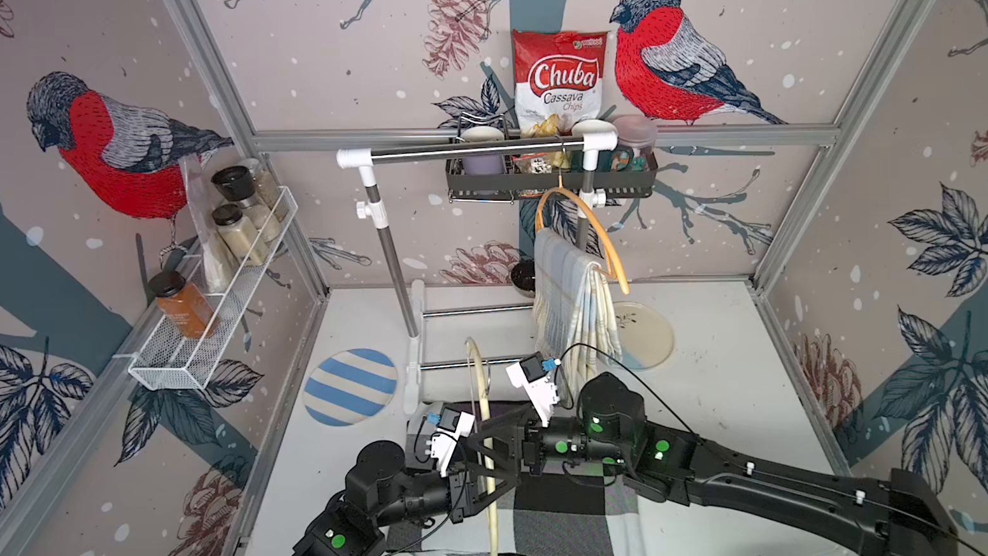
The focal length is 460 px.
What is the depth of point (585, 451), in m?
0.582
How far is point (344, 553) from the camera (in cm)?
53.6
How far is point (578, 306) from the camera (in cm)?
76.2
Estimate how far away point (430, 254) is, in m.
1.220
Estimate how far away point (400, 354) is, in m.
1.081
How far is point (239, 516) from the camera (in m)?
0.906
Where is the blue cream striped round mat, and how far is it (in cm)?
(346, 387), 103.6 cm
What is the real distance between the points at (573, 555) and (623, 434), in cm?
38.5
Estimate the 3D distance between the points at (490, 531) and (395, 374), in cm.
49.1
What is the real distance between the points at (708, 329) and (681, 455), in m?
0.680
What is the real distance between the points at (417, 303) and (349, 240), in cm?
24.3
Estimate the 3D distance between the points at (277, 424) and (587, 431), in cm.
79.3
